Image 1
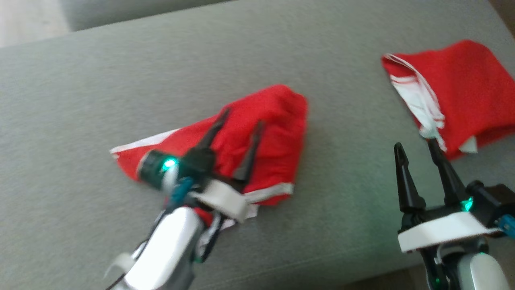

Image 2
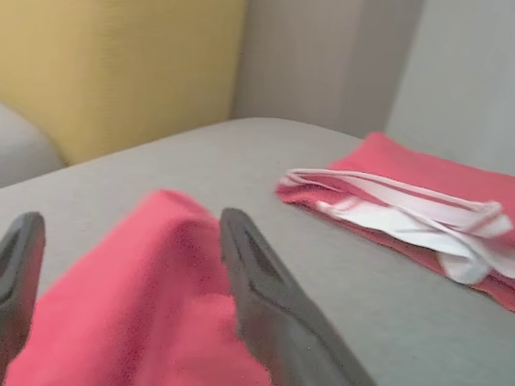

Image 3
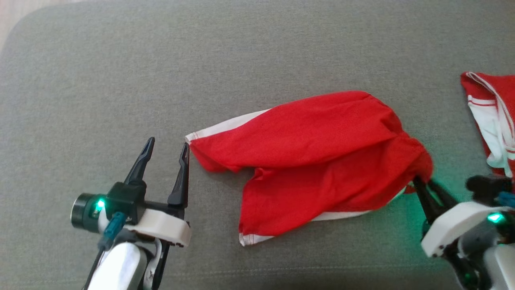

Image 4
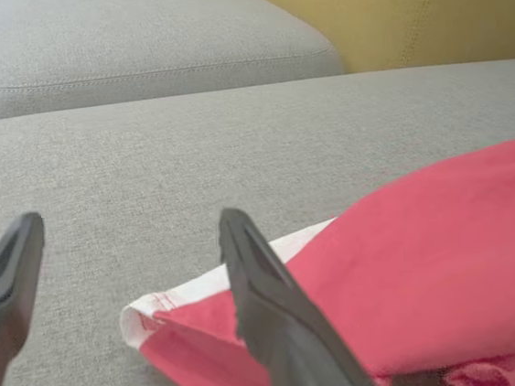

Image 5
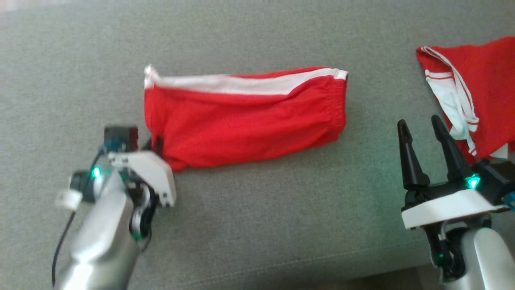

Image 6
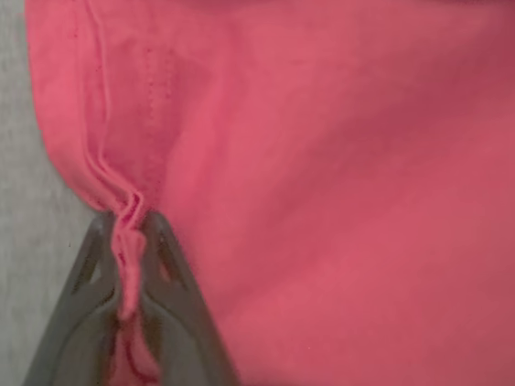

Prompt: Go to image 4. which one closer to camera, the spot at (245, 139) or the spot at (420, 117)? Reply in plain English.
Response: Looking at the spot at (245, 139) and the spot at (420, 117), what sits nearer the lens is the spot at (245, 139).

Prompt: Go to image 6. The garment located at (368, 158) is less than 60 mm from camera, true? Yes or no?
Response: no

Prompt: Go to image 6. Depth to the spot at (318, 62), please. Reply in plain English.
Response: Judging by eye, the spot at (318, 62) is 116 mm from the camera.

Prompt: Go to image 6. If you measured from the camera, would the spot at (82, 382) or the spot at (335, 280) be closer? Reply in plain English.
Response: Out of the spot at (82, 382) and the spot at (335, 280), closest to the camera is the spot at (82, 382).

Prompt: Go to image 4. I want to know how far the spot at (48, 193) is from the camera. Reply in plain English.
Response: The camera sees the spot at (48, 193) at a depth of 269 mm.

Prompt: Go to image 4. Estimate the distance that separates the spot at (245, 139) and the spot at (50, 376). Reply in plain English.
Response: The spot at (245, 139) and the spot at (50, 376) are 229 mm apart.

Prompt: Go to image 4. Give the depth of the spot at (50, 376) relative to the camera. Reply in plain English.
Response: Measured from the camera, the spot at (50, 376) is 177 mm away.

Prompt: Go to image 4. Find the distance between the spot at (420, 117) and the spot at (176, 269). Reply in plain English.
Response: The direct distance between the spot at (420, 117) and the spot at (176, 269) works out to 269 mm.

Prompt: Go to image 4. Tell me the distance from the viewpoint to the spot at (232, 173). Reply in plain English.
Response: From the lens, the spot at (232, 173) is about 313 mm away.

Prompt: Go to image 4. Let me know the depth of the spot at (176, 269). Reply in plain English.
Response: The spot at (176, 269) appears at a camera distance of 236 mm.

